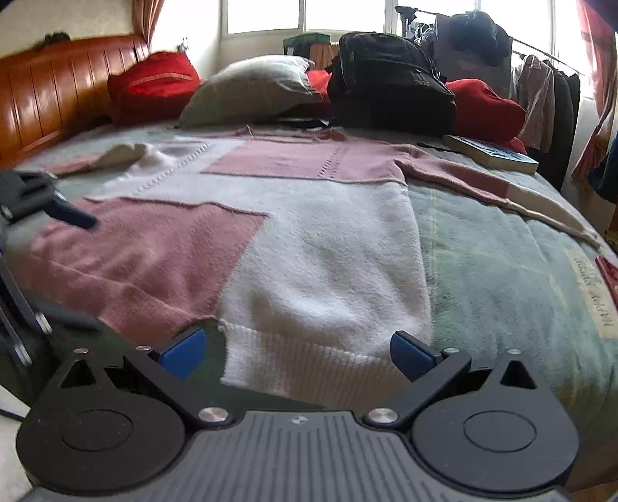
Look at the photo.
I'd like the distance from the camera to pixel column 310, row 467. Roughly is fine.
About 4 centimeters

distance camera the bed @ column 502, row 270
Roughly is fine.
About 23 centimeters

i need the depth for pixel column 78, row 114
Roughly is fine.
About 98 centimeters

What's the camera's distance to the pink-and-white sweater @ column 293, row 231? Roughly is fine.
About 25 centimeters

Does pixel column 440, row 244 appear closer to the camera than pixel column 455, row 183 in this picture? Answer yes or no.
Yes

